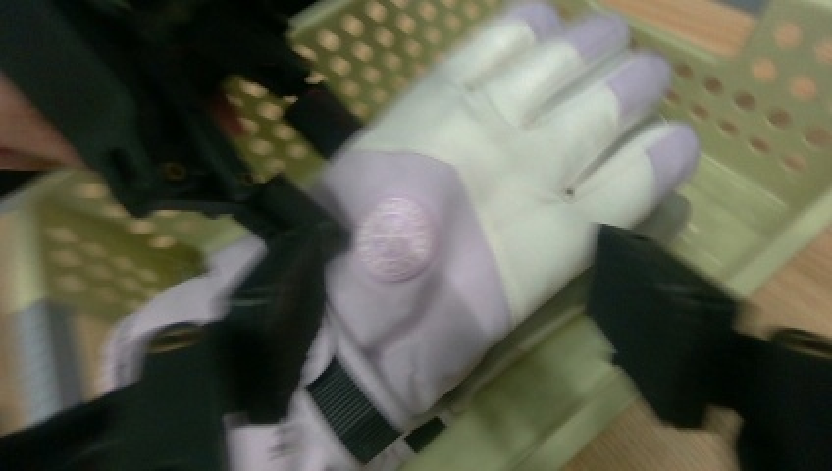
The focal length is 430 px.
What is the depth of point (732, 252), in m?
0.19
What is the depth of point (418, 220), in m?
0.14
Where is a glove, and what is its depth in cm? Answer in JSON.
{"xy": [513, 156], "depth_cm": 15.4}
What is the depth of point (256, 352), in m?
0.07
